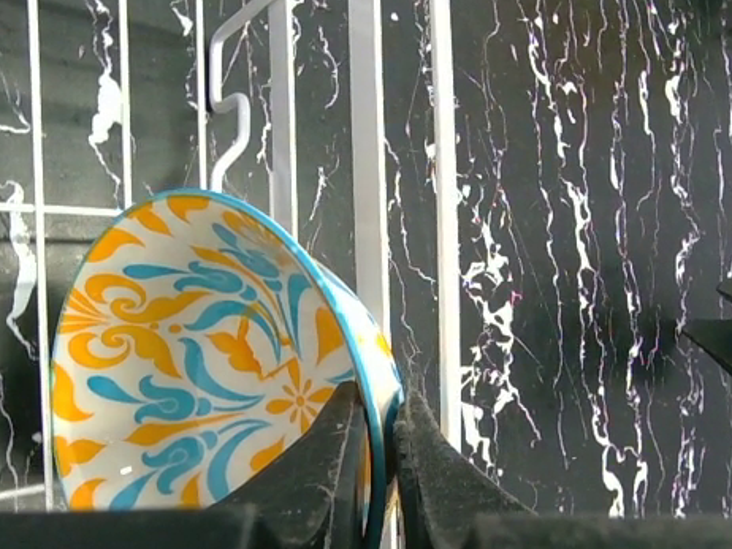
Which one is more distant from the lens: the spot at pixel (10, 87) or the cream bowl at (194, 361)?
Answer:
The spot at pixel (10, 87).
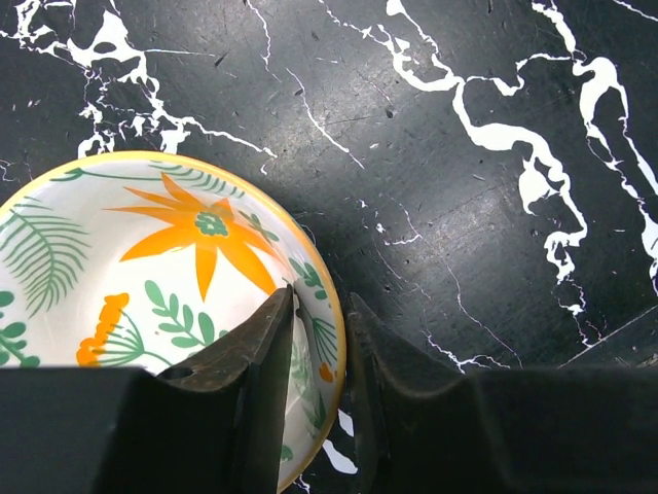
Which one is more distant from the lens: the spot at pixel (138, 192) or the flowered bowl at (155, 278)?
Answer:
The flowered bowl at (155, 278).
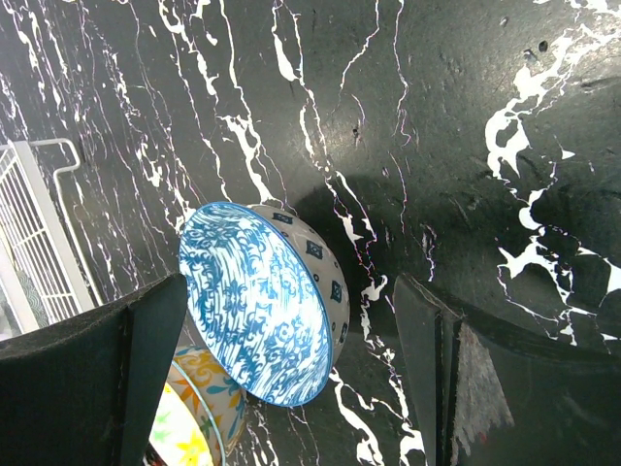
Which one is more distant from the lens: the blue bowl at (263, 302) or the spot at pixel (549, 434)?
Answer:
The blue bowl at (263, 302).
